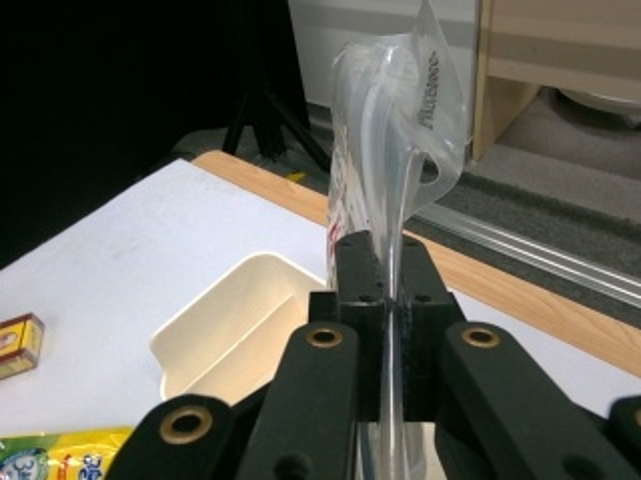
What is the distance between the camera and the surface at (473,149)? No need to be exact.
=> Somewhere near 5 ft.
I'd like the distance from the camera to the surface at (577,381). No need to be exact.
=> About 1 ft.
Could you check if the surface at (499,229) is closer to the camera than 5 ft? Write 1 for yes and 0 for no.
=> 1
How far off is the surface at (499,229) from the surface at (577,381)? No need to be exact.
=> Around 3 ft.
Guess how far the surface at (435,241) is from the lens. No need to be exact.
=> Its depth is about 4 ft.
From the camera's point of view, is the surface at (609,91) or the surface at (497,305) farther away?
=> The surface at (609,91) sits farther back.
